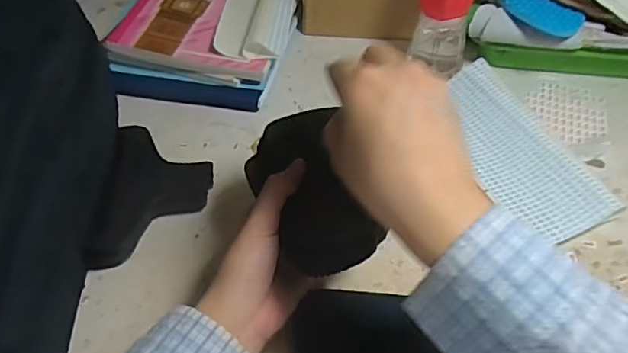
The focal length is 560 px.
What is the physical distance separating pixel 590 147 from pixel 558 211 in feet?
0.344

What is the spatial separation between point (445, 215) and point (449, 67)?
1.187 feet

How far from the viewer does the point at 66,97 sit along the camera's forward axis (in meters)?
0.353

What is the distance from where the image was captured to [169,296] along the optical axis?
0.429 meters

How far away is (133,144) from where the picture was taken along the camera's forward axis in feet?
1.571

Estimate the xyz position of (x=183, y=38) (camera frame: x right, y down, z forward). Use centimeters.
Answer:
(-14.0, -14.8, 58.8)

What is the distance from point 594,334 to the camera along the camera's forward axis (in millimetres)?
242

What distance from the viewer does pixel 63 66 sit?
0.344 m

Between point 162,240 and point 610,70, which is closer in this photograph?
point 162,240

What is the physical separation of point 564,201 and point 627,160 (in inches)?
4.06

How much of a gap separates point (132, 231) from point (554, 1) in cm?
48.8

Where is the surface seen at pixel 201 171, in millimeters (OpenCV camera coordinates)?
(-93, -4, 460)

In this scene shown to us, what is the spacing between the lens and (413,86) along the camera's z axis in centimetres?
27.4

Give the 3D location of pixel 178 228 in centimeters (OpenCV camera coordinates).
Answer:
(-11.5, 4.4, 46.9)

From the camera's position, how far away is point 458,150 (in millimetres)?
273

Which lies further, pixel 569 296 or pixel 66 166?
pixel 66 166

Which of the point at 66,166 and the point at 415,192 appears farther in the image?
the point at 66,166

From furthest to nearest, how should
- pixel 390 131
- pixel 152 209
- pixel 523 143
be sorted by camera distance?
pixel 523 143
pixel 152 209
pixel 390 131

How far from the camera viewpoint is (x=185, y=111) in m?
0.570

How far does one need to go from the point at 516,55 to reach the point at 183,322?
0.449 m

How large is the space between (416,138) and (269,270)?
14.0 centimetres

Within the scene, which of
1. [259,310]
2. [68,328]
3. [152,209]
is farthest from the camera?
[152,209]

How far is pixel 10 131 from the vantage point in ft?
0.922
